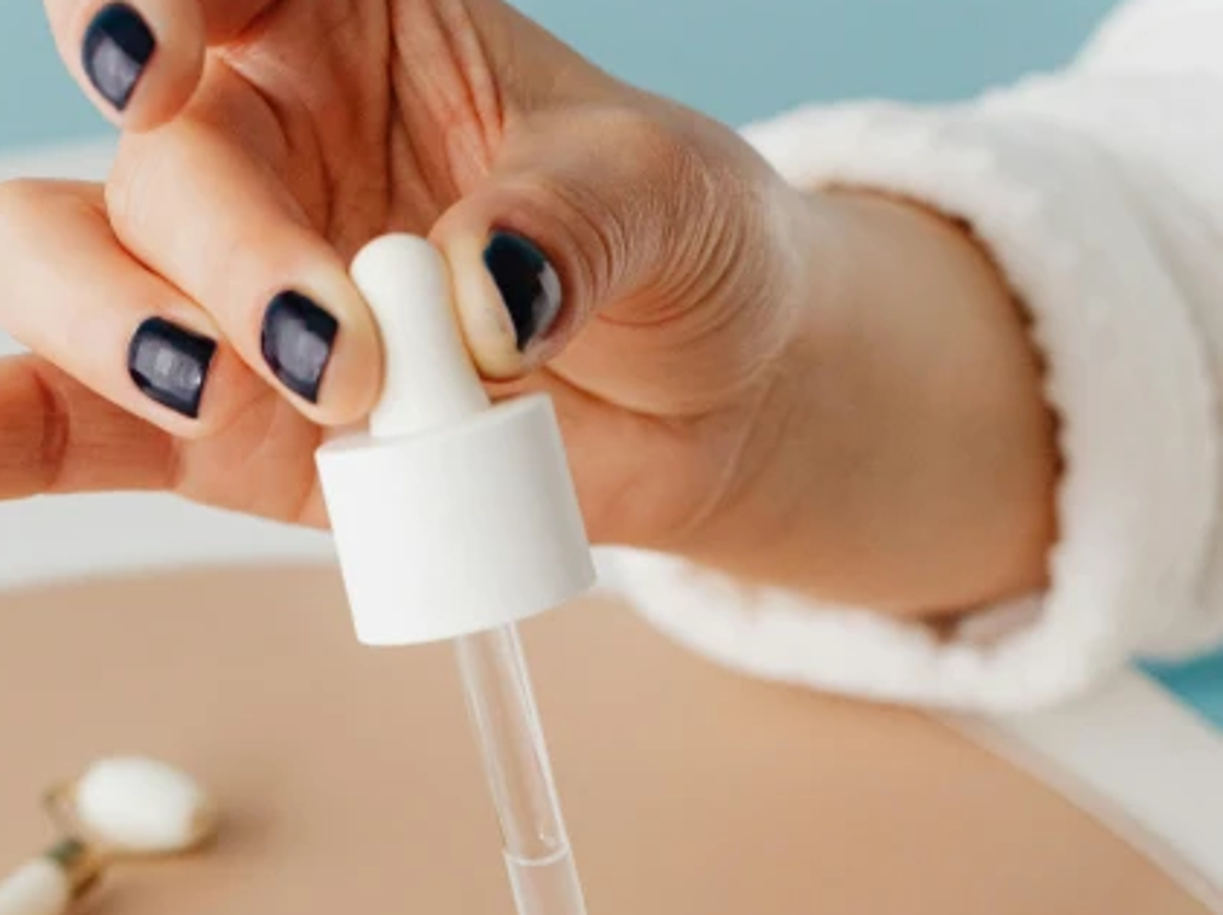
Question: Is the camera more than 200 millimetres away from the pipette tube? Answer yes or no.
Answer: Yes

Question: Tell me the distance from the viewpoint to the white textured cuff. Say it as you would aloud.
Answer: Five hundred sixty-four millimetres

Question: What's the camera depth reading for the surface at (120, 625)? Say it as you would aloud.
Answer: Five hundred ninety millimetres

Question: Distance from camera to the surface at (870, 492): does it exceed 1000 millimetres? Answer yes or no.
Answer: No

